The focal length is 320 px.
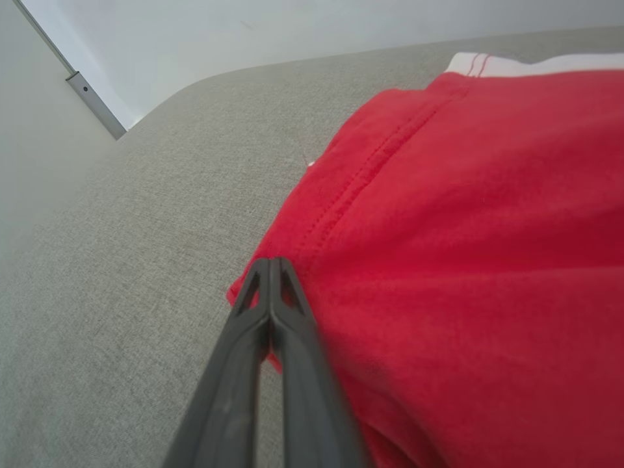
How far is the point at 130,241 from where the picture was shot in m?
0.178

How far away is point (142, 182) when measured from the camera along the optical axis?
21.7cm

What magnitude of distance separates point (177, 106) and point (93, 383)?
262mm

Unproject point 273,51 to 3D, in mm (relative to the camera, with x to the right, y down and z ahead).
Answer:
(-58, -275, 477)

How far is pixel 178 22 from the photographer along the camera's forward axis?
0.522 metres

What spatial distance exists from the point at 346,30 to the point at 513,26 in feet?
0.602

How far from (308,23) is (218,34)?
16.9 centimetres

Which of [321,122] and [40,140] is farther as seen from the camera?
[40,140]

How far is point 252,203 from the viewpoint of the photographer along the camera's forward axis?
6.64 inches

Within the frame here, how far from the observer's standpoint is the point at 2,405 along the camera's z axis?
0.438ft

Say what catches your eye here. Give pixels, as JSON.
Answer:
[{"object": "garment", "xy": [484, 228]}]

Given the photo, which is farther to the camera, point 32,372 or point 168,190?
point 168,190

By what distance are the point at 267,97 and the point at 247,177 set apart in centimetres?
10.6

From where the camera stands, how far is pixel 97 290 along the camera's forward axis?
0.161m

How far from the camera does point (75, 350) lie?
0.141 m

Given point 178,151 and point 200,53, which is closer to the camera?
point 178,151

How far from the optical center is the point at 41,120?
28.60 inches

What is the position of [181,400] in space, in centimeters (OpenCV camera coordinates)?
(-4.7, 6.0, 11.3)
